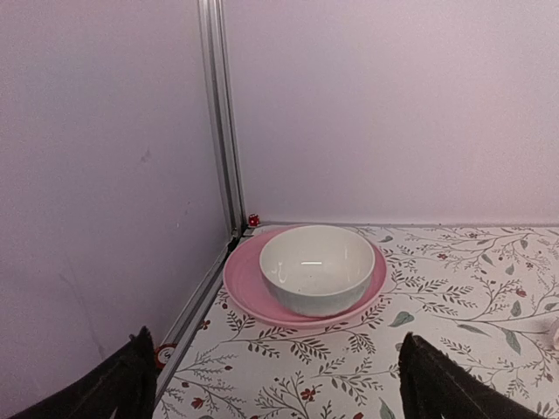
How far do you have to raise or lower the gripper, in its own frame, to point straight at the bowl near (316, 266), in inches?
4.7 down
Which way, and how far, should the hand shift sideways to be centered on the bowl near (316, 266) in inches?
1.7 right
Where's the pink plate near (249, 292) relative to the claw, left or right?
left
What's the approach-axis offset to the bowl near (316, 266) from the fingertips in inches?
8.2
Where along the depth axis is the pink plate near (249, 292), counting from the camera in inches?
12.9
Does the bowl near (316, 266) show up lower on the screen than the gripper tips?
no
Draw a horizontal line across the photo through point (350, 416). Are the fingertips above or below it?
above
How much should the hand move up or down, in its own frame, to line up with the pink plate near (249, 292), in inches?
5.6 down
